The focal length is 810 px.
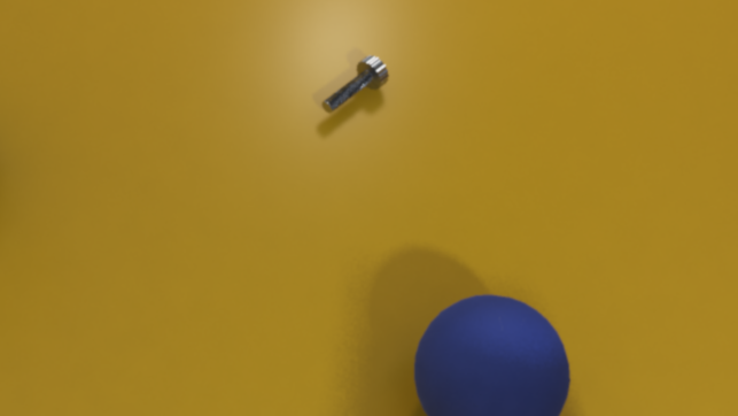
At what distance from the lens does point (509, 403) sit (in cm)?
33.2

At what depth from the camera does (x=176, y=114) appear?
0.446 metres

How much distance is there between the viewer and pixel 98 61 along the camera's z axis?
0.454 m

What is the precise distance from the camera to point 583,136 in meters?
0.490

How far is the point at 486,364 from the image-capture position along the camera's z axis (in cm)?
33.3

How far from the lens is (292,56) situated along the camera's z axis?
48.1 centimetres

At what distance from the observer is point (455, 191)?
1.485 feet

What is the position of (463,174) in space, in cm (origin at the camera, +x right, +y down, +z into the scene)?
(5.3, -1.9, 46.0)

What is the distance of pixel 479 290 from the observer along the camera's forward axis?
424mm
